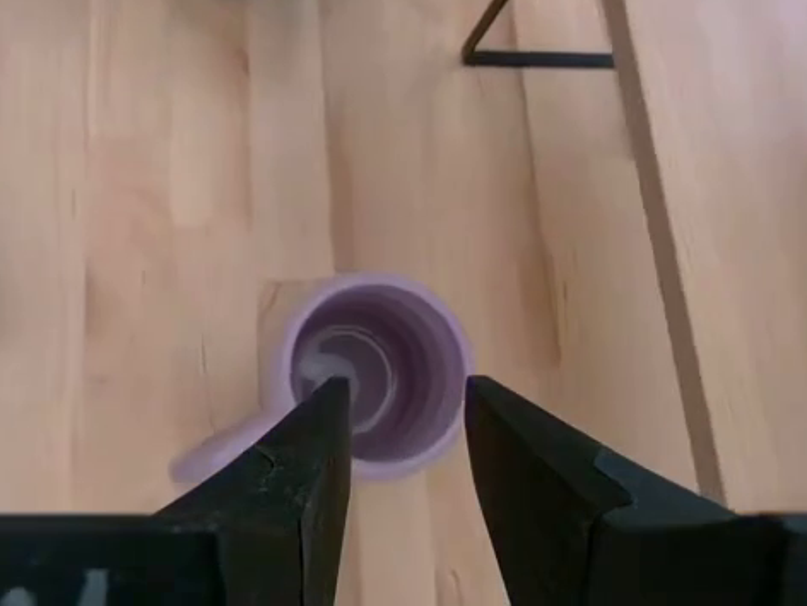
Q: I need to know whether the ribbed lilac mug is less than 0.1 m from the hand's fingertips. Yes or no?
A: no
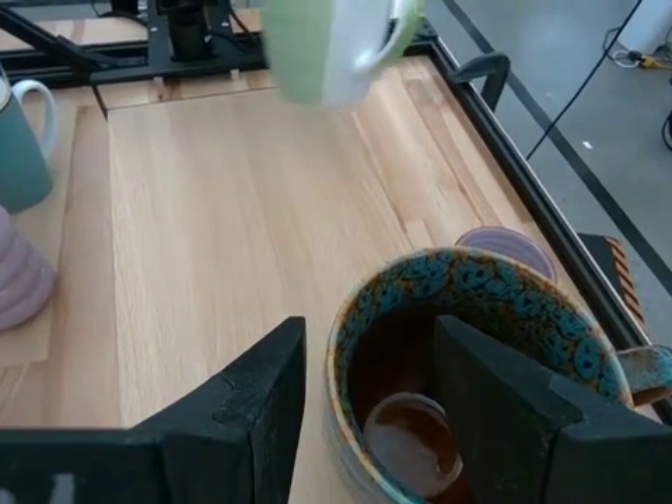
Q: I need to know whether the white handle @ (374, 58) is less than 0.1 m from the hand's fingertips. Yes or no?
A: no
